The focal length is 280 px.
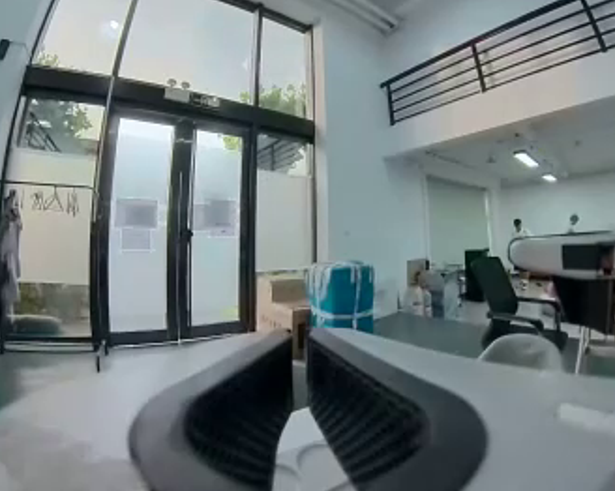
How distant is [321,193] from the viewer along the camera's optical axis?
134.76 inches

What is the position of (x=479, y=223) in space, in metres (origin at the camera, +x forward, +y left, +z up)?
(5.705, -3.727, 0.354)

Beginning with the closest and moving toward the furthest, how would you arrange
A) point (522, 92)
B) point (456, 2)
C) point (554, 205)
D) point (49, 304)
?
point (49, 304) → point (522, 92) → point (456, 2) → point (554, 205)

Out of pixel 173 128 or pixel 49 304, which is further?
pixel 173 128

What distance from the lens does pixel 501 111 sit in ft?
8.489

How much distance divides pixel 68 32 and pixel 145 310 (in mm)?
2945

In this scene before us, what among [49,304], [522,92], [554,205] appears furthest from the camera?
[554,205]

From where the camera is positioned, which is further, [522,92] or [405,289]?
[405,289]

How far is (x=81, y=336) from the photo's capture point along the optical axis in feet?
7.172

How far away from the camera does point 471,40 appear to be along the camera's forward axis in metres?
2.703

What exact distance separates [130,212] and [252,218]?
127.2 cm

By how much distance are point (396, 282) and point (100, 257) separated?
3.695m

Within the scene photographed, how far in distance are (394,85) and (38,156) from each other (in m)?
4.564

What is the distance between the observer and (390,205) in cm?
400.1

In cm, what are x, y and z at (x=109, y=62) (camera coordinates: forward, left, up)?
(206.0, 199.7, 175.2)

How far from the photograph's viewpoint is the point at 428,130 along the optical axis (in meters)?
3.324

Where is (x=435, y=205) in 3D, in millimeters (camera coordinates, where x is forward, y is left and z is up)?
(4713, -2249, 647)

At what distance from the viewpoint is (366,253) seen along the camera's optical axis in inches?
147.49

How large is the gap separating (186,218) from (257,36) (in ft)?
8.169

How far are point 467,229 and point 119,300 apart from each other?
5877mm

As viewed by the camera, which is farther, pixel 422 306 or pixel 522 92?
pixel 422 306

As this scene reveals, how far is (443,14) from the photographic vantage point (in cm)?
297.8

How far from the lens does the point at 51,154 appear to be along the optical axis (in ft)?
6.290
